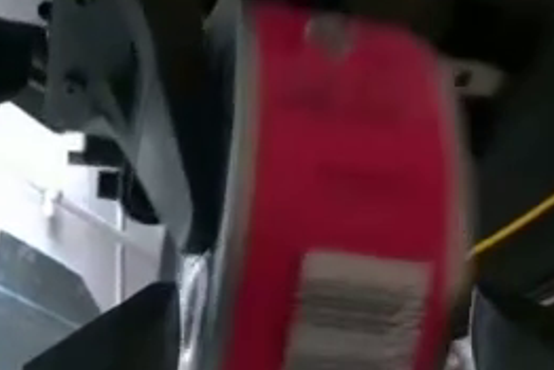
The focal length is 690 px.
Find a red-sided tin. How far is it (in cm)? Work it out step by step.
Pixel: (322, 292)
Edge pixels: (219, 243), (459, 291)
Span in the image = √((459 - 219)² + (291 - 243)²) = 245 px
True span ≈ 3.8 cm
Distance = focal length · true span / span in the image = 690 · 3.8 / 245 = 10.7 cm
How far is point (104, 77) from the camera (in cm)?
17.6
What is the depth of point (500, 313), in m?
0.099
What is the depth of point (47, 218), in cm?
274.7
